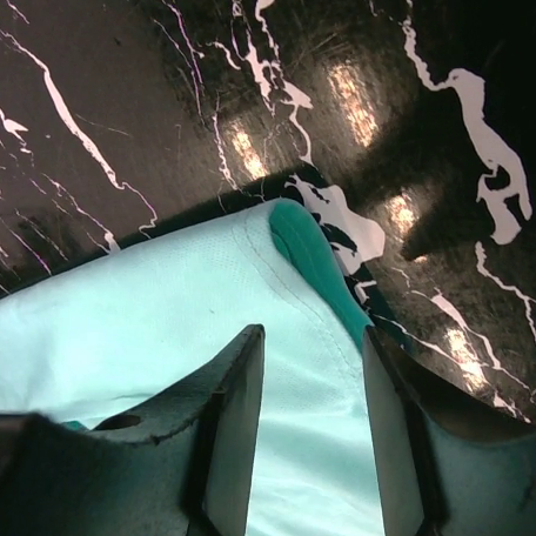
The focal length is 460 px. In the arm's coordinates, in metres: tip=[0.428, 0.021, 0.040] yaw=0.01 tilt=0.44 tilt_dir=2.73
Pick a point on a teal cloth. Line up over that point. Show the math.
Teal cloth: pixel (89, 341)
Spot straight below the gripper: (334, 296)
Offset right in the picture ≈ -0.162 m
Offset up in the picture ≈ -0.098 m
Picture right, in the arm's axes = (cos(yaw), sin(yaw)) = (cos(0.01), sin(0.01)) = (1.000, 0.010)
Picture up, in the arm's axes = (-sin(yaw), cos(yaw)) = (-0.010, 1.000)
Move = offset right × picture right + offset up × picture up = -0.162 × (1.000, 0.010) + (-0.098) × (-0.010, 1.000) = (-0.161, -0.100) m
Goal = tip + move = (0.428, 0.021) + (-0.161, -0.100) = (0.267, -0.079) m
Distance to move = √((-0.161)² + (-0.100)²) = 0.190 m
Lined up before the move (within 0.02 m)? 0.190 ≥ 0.02, so no
